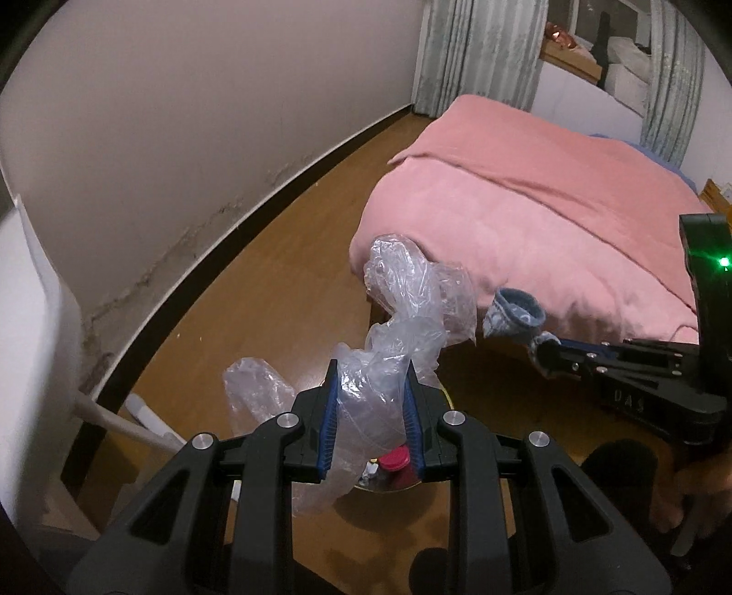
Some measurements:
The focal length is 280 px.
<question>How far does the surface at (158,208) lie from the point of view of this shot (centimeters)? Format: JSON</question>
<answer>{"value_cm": 57.6}</answer>
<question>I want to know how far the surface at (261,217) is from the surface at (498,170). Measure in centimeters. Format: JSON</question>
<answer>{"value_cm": 86.4}</answer>
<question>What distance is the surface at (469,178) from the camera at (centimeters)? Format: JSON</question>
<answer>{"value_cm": 59.8}</answer>
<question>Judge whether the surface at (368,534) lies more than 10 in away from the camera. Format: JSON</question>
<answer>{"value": true}</answer>
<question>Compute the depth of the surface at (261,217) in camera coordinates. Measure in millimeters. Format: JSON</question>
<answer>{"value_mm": 1029}</answer>
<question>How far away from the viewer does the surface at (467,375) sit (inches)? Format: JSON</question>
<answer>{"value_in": 28.7}</answer>
